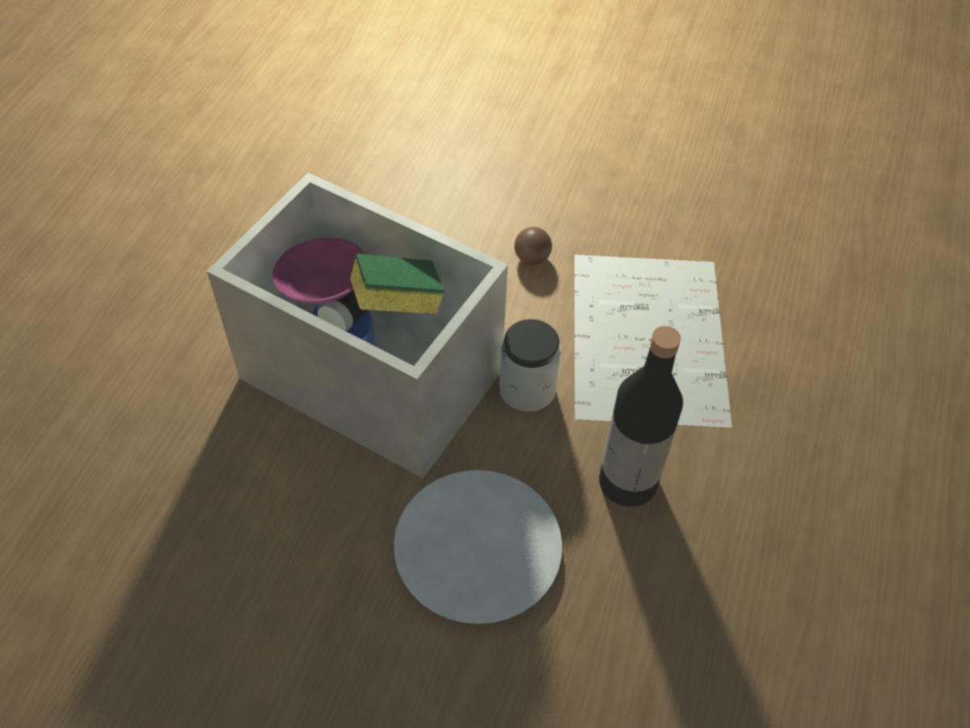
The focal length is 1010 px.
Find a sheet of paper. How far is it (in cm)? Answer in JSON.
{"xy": [628, 323], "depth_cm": 145.5}
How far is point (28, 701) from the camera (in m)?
1.12
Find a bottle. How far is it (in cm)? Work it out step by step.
Position in the image: (643, 425)
Opposite edges: (613, 408), (677, 423)
Size in the image = √((677 - 613)² + (423 - 408)²) = 66 px
True size ≈ 7.3 cm
Distance = focal length · true size / size in the image = 1010 · 7.3 / 66 = 111.7 cm
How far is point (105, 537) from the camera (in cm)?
124.1
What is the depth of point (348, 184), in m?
1.61
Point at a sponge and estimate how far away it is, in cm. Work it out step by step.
Position in the image: (396, 284)
Opposite edges: (351, 280), (443, 288)
Size in the image = √((443 - 351)² + (288 - 280)²) = 92 px
True size ≈ 11.1 cm
Distance = focal length · true size / size in the image = 1010 · 11.1 / 92 = 121.9 cm
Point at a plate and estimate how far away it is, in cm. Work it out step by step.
Position in the image: (478, 547)
Opposite edges: (394, 546), (561, 546)
Size in the image = 561 - 394 = 167 px
True size ≈ 20.2 cm
Distance = focal length · true size / size in the image = 1010 · 20.2 / 167 = 122.2 cm
